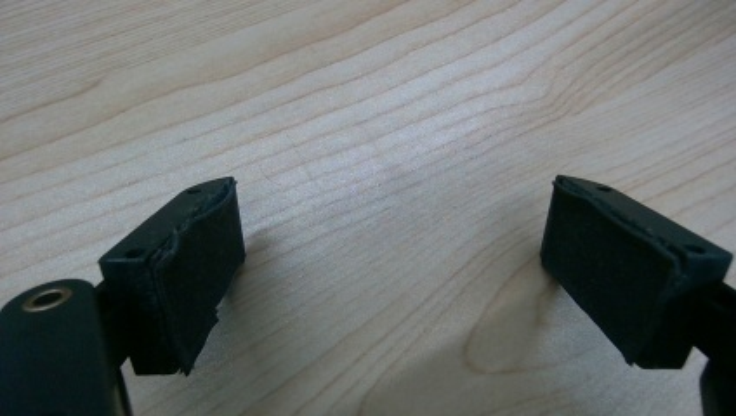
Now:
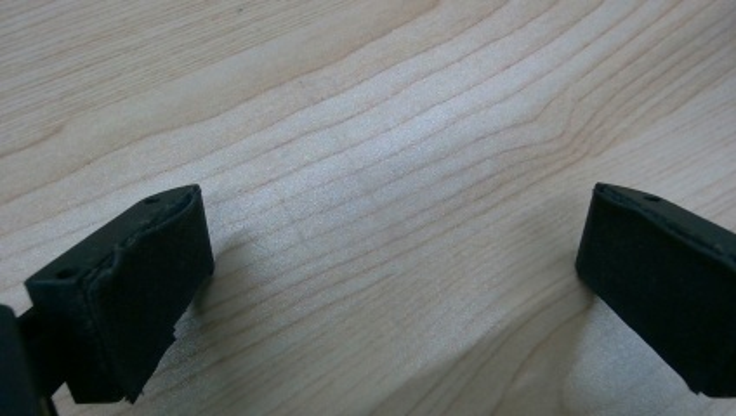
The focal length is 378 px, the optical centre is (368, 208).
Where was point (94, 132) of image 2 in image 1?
[128, 86]
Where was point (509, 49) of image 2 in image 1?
[500, 24]
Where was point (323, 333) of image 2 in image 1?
[329, 255]
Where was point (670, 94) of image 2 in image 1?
[644, 64]
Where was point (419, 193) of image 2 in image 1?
[416, 141]
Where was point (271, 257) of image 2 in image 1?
[284, 191]
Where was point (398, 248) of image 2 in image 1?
[396, 186]
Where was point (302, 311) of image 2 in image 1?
[310, 236]
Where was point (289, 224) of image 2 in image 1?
[299, 165]
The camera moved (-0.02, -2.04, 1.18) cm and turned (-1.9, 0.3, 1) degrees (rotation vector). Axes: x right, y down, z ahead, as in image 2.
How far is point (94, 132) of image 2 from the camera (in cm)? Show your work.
Match in image 1: (128, 86)
Lens distortion: small
With the camera's turn undone = (128, 86) rotated by (1.9, -0.3, -1) degrees = (120, 76)
Shift in y = 76 - 132 = -56 px
Pixels from centre = 76 - 208 = -132 px
Depth = (focal length × move down - pixels from centre × move ahead) / shift = (378 × (-2.04) - (-132) × 1.18) / (-56) = (-771.12 - (-155.76)) / (-56) = -615.36 / (-56) = 11.0 cm
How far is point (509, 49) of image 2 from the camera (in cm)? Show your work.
Match in image 1: (500, 24)
Lens distortion: small
With the camera's turn undone = (500, 24) rotated by (1.9, -0.3, -1) degrees = (497, 6)
Shift in y = 6 - 49 = -43 px
Pixels from centre = 6 - 208 = -202 px
Depth = (focal length × move down - pixels from centre × move ahead) / shift = (378 × (-2.04) - (-202) × 1.18) / (-43) = (-771.12 - (-238.36)) / (-43) = -532.76 / (-43) = 12.4 cm
